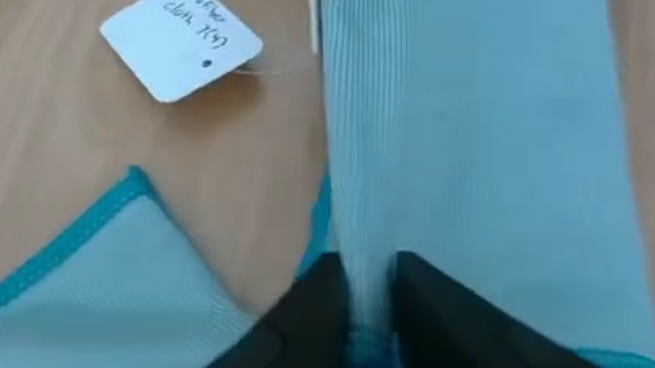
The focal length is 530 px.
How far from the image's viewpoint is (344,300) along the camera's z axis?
85mm

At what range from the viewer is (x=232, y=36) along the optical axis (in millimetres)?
163

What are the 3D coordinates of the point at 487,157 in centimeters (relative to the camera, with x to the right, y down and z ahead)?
(4.4, -0.7, 14.5)

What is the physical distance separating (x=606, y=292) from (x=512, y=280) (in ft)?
0.088

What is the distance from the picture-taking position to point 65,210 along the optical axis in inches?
5.69

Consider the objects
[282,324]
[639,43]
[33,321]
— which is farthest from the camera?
[639,43]

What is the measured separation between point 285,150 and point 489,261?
65mm

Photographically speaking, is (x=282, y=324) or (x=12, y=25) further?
(x=12, y=25)

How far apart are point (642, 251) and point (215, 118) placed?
0.422ft

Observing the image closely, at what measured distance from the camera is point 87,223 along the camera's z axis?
5.48 inches

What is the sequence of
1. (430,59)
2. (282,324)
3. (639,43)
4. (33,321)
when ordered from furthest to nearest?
(639,43) → (430,59) → (33,321) → (282,324)

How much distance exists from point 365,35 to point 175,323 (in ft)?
0.286

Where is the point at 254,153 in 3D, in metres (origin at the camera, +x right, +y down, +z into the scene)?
(-0.021, -0.009, 0.154)

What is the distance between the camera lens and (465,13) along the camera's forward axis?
0.157 meters

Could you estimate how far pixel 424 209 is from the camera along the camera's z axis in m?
0.135

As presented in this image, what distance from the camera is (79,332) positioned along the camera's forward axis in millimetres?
126

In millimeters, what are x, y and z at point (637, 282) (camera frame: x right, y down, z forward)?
(84, 27, 143)

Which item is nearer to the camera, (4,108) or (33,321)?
(33,321)

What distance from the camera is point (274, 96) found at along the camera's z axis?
162mm

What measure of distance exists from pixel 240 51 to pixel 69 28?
5.6 centimetres

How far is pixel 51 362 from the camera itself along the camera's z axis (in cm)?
12.1

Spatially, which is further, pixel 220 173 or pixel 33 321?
pixel 220 173

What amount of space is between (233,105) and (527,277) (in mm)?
96
